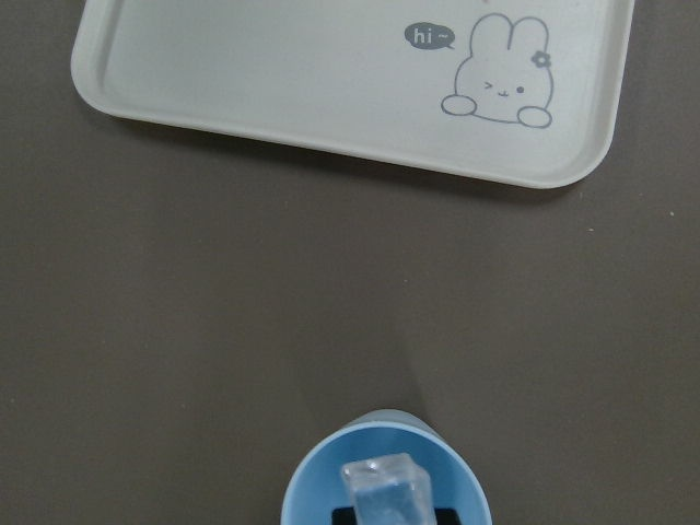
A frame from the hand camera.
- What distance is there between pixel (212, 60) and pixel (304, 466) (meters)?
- Roughly 0.232 meters in a straight line.
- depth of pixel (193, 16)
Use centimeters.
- 30.4 centimeters, roughly.
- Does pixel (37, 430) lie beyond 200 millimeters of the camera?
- Yes.
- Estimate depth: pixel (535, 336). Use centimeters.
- Somewhere near 26.4 centimeters.
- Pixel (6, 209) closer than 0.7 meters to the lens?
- Yes.
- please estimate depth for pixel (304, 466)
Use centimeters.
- It's 19.8 centimeters away.
